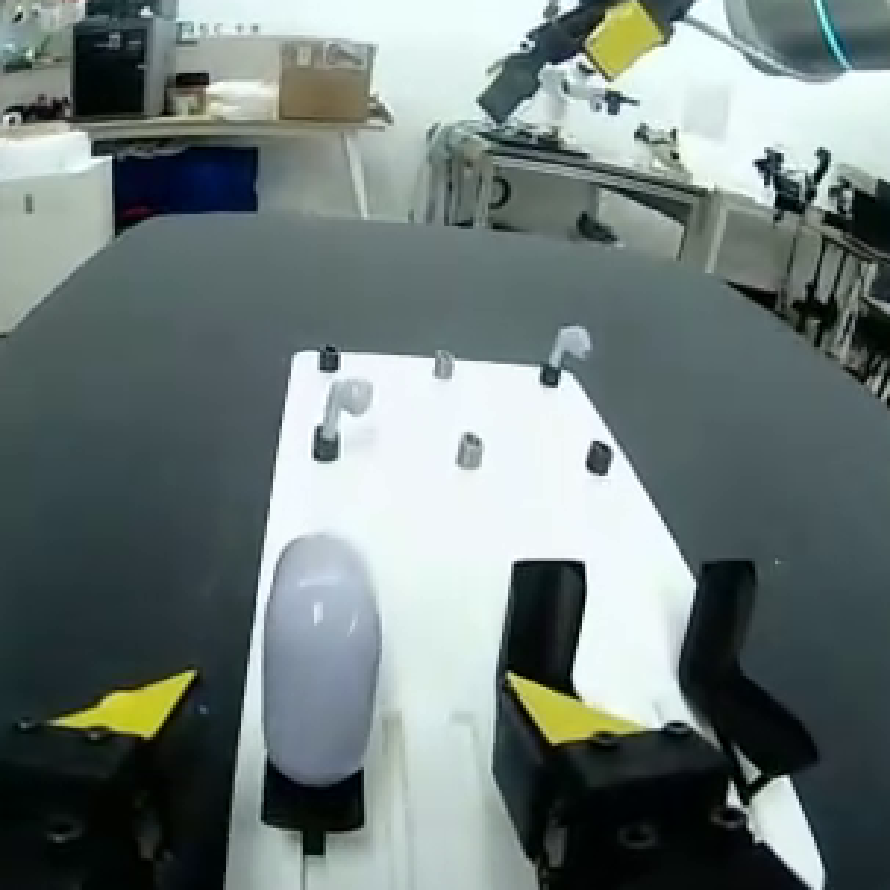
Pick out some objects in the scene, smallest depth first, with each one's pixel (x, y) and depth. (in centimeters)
- light purple oval object: [321, 641], 11.3 cm
- cardboard box: [330, 80], 207.2 cm

